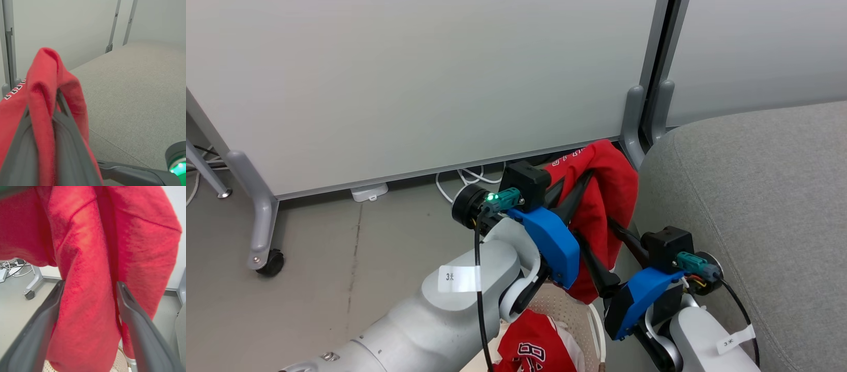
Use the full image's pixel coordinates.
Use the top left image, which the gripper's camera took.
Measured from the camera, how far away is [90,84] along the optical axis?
60.4 cm

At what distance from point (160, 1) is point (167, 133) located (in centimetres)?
113.4

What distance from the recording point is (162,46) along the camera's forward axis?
1.167m

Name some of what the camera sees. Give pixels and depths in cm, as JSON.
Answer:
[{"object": "seat", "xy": [155, 98], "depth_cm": 57.3}]

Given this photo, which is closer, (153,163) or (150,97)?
(153,163)

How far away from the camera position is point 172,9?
4.080 feet

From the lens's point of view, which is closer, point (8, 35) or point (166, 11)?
point (8, 35)

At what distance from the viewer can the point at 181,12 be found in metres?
1.228

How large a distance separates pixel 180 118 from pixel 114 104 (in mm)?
175

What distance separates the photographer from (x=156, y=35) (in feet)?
4.528

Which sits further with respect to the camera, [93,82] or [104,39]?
[104,39]

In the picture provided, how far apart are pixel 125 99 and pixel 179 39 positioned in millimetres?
991

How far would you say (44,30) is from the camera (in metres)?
0.822

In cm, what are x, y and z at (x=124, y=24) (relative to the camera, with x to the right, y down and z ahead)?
(26.6, -59.6, 149.2)

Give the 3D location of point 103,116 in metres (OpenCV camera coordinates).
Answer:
(0.028, 0.066, 0.483)

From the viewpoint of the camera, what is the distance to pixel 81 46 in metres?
1.208

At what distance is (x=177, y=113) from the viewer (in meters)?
0.537

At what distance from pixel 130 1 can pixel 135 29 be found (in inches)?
8.83
